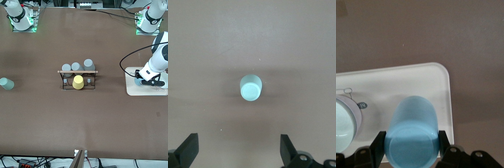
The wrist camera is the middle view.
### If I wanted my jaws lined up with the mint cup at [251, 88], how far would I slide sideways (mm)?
Lining my fingers up with the mint cup at [251, 88] takes a sideways move of 17 mm to the right.

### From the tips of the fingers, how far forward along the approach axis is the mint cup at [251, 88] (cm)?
Ignoring sideways offset, the mint cup at [251, 88] is ahead of the fingertips along the gripper's pointing direction by 23.8 cm.

